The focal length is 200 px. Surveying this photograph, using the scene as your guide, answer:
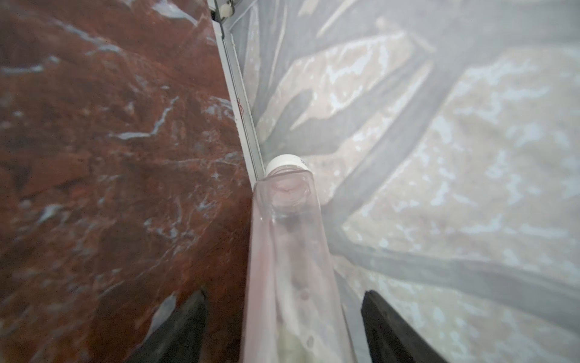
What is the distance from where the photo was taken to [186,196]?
0.337 ft

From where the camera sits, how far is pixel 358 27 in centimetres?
13.9

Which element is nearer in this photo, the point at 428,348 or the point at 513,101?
the point at 428,348

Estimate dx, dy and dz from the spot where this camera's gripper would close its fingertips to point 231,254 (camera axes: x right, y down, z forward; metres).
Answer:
(-0.028, -0.012, 0.022)

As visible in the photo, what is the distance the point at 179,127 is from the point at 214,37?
6.8 centimetres

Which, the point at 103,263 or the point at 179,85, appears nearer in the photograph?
the point at 103,263

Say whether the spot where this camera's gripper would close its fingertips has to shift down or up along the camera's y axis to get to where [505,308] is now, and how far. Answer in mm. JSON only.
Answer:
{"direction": "down", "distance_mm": 19}

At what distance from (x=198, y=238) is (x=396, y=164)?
0.13 m

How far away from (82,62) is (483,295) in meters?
0.24

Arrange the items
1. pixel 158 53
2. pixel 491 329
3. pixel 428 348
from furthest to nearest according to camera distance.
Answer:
pixel 491 329, pixel 158 53, pixel 428 348

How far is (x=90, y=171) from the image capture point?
0.253 feet

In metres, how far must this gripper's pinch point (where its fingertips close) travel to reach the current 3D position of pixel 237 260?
0.04

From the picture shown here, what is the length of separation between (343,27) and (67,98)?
159 millimetres

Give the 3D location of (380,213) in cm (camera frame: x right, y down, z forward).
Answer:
(7.4, 2.1, 15.4)

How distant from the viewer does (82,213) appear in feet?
0.24

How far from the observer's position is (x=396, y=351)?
0.219ft

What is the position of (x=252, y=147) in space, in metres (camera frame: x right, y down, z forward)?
(-0.031, -0.034, 0.208)

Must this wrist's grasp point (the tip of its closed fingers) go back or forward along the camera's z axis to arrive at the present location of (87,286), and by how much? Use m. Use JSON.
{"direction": "back", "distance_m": 0.023}

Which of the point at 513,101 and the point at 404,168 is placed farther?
the point at 404,168

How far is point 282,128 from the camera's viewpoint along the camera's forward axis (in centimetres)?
19.4

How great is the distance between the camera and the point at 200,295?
89mm

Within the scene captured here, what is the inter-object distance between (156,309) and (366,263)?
0.15 metres

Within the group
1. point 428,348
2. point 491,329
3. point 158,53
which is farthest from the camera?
point 491,329

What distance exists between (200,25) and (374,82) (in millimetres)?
117

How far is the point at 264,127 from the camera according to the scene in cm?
20.7

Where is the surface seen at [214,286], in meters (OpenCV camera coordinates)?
(-0.035, 0.050, 0.106)

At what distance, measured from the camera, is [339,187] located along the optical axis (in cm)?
17.1
